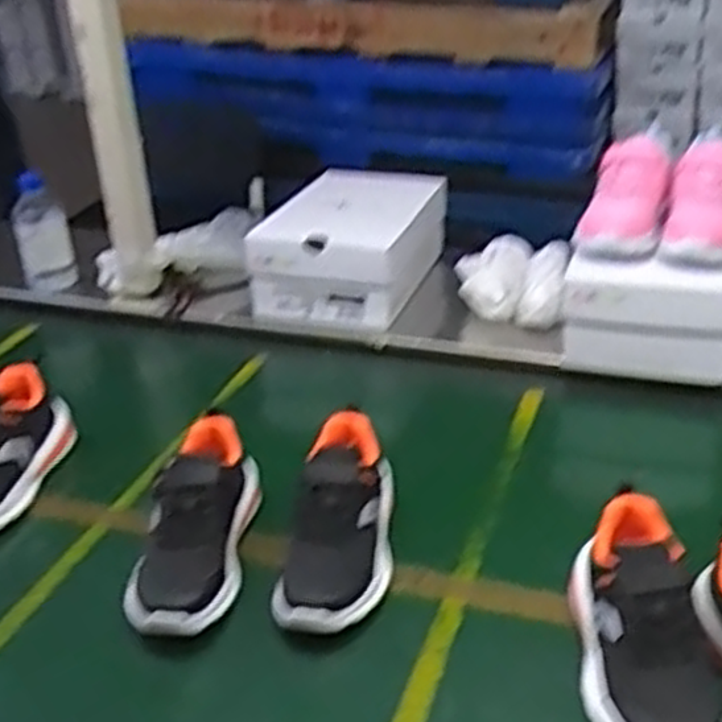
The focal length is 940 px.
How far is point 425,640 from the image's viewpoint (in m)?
0.777

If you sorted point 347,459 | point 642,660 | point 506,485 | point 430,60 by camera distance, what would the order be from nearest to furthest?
point 642,660, point 347,459, point 506,485, point 430,60

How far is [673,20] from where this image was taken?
230.1cm

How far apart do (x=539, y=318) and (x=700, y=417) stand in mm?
233

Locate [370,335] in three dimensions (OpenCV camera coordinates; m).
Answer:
(0.012, -0.032, 1.214)

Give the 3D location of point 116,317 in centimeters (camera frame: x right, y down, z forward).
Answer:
(-33.4, -6.0, 131.2)

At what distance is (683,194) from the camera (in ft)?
3.644

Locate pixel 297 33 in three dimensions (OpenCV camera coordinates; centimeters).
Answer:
(-16.8, -87.3, 252.8)

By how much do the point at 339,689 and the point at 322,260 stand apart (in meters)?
0.604

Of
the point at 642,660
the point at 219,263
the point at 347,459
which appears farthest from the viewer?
the point at 219,263

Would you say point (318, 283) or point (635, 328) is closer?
point (635, 328)

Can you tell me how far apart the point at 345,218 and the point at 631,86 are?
138.4 cm

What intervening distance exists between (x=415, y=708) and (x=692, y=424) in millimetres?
595

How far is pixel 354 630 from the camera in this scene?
0.794m

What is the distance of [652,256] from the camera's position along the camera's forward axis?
1089mm

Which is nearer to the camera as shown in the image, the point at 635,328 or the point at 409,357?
the point at 635,328

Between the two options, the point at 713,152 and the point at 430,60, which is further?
the point at 430,60

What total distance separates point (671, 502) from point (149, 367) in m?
0.717

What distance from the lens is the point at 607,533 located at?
29.89 inches

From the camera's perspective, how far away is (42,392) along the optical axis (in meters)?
1.011

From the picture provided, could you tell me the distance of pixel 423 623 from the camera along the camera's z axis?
0.796 m

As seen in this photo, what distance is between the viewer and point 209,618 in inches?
30.77

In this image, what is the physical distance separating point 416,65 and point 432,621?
179.2 centimetres
